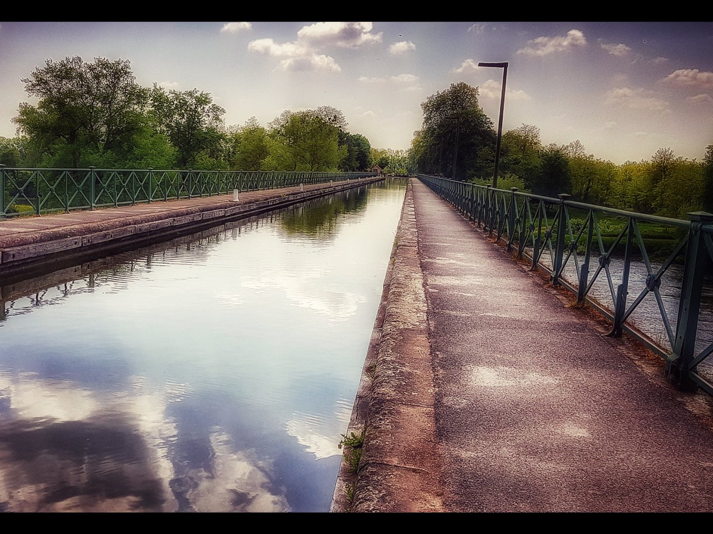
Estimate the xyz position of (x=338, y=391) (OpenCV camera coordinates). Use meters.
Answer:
(-0.15, 1.03, 5.34)

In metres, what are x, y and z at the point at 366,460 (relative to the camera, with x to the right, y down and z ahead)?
(0.04, 0.92, 3.09)

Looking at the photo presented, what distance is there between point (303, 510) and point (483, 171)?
69934 millimetres

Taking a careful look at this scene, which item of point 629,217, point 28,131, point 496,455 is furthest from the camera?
point 28,131

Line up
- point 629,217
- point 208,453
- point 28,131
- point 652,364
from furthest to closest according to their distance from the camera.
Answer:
point 28,131
point 629,217
point 652,364
point 208,453

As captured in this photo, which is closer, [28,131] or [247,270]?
[247,270]

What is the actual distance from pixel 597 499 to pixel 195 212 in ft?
56.7

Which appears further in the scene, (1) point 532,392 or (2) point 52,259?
(2) point 52,259

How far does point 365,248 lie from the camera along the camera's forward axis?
49.3ft

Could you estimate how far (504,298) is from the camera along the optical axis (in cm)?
732

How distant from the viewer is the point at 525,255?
10.8 metres

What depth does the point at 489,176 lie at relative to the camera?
6888 centimetres

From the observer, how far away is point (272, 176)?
4399cm

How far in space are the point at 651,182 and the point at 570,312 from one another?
4720 centimetres

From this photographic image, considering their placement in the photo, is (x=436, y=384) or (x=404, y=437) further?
(x=436, y=384)

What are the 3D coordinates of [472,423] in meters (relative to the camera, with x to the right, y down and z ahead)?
(0.62, 0.85, 3.56)

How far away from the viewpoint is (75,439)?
158 inches

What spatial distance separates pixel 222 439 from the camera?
4187mm

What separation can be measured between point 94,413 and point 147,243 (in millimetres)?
9972

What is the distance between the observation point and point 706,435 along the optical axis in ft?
11.7

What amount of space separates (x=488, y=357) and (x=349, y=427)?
1281mm

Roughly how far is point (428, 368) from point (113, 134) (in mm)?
44437

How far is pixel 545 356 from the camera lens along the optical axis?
4.98 metres
